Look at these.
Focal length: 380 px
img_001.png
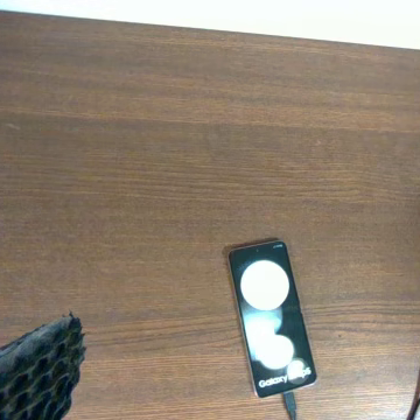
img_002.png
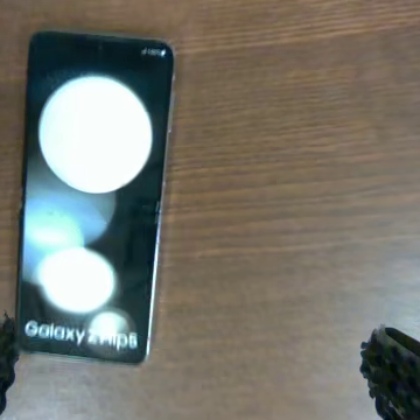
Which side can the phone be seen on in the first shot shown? right
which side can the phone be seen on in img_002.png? left
